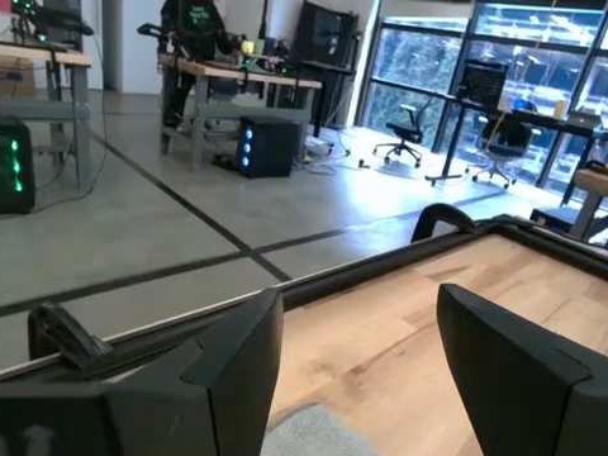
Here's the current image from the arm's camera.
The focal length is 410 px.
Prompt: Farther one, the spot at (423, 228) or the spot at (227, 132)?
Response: The spot at (227, 132), it's more distant.

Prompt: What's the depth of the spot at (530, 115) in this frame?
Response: About 354 centimetres.

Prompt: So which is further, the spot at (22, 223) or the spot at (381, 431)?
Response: Probably the spot at (22, 223).

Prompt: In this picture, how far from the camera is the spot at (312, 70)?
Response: Maybe 378 centimetres.

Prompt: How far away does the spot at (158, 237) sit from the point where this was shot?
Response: 231 centimetres from the camera.

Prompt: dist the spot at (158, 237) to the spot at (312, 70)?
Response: Close to 228 centimetres.

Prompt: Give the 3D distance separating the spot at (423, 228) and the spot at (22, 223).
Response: Roughly 226 centimetres.

